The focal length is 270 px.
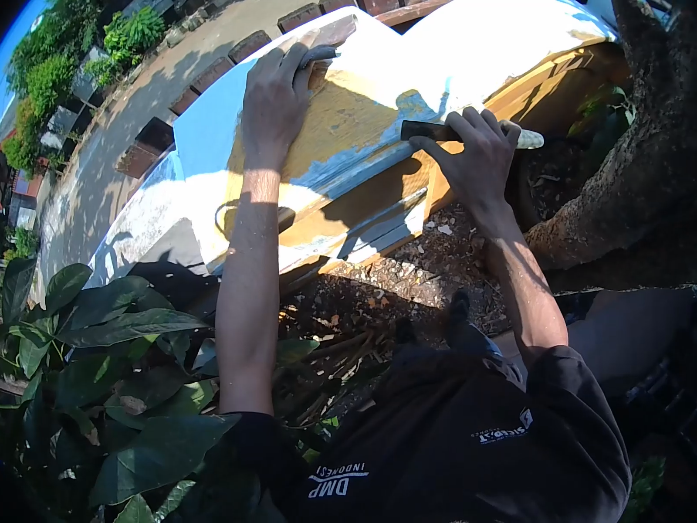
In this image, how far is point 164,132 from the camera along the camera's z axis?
56.5 cm

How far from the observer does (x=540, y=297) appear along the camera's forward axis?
0.278m

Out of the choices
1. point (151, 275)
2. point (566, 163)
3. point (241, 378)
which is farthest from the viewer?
point (566, 163)

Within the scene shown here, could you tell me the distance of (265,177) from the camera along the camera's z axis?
0.915 ft

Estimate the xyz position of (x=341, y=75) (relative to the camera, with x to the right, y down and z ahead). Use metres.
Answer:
(-0.011, -0.240, 0.288)

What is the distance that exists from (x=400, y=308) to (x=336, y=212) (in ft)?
3.198

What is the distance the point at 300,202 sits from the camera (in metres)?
0.358

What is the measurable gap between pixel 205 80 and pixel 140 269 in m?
0.474

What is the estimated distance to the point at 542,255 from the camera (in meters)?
0.373

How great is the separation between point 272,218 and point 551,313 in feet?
1.216

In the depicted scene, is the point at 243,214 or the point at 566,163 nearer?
the point at 243,214

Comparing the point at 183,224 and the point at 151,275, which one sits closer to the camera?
the point at 183,224

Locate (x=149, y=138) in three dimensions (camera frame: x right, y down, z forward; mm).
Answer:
(-562, -336, 539)

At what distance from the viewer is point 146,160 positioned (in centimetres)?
60.7

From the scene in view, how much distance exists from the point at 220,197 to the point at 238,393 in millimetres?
255

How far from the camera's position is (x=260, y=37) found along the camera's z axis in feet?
1.457

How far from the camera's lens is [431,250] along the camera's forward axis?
1.405 m

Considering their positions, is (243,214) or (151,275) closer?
(243,214)

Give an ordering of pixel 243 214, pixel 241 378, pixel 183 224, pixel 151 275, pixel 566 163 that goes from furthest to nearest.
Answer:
pixel 566 163 > pixel 151 275 > pixel 183 224 > pixel 243 214 > pixel 241 378

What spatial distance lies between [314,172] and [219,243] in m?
0.174

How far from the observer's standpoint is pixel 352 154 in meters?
0.326

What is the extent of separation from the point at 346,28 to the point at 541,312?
0.413m

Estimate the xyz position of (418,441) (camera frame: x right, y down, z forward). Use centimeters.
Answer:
(7.4, 19.7, 23.8)
